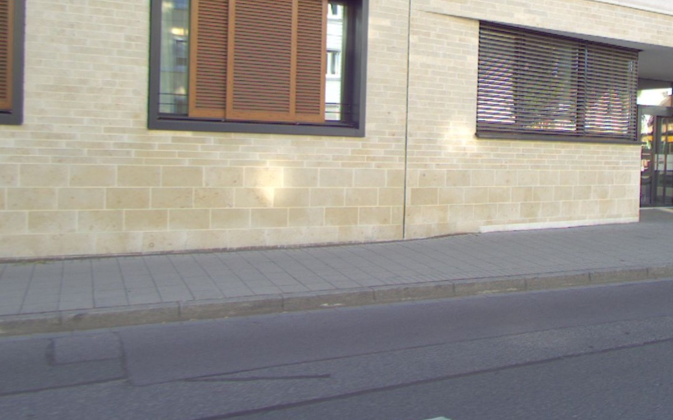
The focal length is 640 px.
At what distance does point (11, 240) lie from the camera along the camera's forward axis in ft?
25.6

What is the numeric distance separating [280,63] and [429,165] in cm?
277

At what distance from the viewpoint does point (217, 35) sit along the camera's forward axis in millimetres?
8547

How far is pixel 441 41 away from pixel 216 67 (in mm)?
3509

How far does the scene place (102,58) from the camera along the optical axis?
789 centimetres

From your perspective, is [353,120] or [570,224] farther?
[570,224]

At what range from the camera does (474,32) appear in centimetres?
1007

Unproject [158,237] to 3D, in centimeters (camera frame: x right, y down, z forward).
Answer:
(-228, 33, 840)

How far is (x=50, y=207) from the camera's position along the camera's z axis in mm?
7903

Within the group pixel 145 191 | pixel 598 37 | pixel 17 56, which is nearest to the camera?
pixel 17 56

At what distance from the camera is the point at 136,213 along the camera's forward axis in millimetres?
8257

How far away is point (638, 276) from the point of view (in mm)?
8203

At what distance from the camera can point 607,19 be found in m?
11.1

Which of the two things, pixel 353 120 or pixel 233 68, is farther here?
pixel 353 120

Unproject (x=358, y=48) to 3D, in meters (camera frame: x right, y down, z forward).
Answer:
(0.32, -2.27, 9.11)

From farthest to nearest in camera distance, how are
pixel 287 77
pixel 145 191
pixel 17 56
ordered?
1. pixel 287 77
2. pixel 145 191
3. pixel 17 56

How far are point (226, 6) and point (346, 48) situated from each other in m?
1.89

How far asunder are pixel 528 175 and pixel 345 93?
375cm

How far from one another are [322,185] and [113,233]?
2829 millimetres

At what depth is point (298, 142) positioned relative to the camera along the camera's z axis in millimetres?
8933

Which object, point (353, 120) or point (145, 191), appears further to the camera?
point (353, 120)

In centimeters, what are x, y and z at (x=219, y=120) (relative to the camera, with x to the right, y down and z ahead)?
(-158, -117, 866)

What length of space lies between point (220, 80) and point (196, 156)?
1055mm
